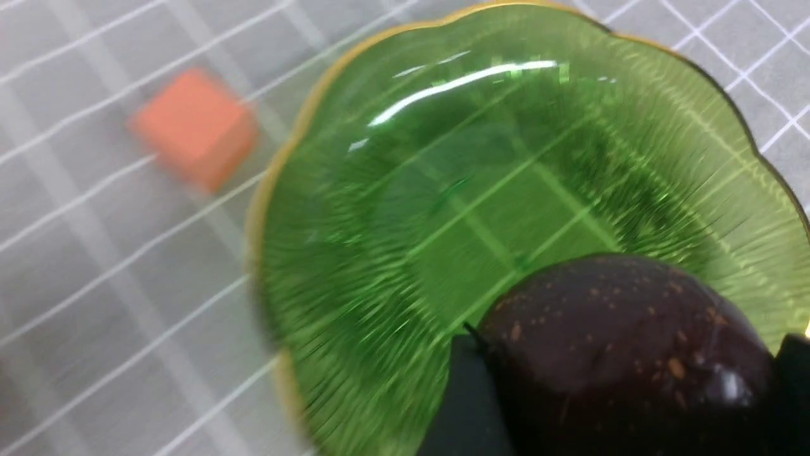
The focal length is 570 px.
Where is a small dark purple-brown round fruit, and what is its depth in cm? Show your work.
Position in the image: (631, 360)
Opposite edges: (492, 355), (771, 355)
Size in pixels = 771 − 492 = 279 px
Actual size ≈ 4.7 cm
Depth = focal length × actual size / size in pixels = 570 × 4.7 / 279 = 9.6 cm
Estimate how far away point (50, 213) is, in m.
0.256
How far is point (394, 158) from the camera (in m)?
0.281
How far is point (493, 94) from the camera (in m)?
0.300
